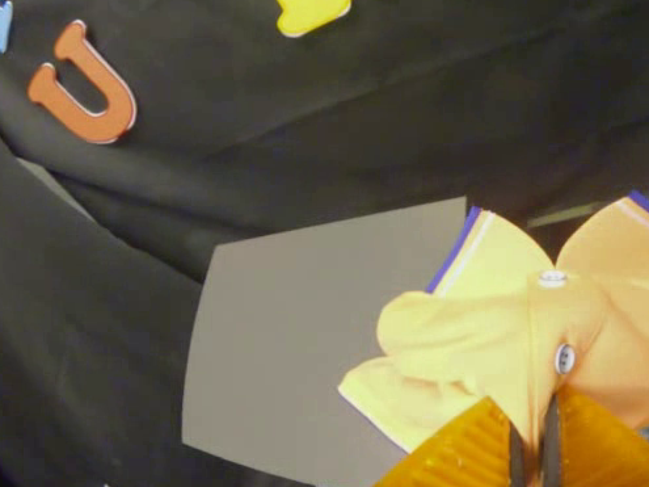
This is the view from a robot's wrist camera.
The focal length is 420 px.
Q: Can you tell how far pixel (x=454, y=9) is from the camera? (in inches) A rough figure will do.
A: About 19 inches from the camera.
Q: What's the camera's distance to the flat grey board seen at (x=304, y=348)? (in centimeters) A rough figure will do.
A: I'd say 39 centimeters.
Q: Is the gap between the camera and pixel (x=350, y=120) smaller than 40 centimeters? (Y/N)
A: N
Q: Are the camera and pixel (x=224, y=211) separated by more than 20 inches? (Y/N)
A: Y
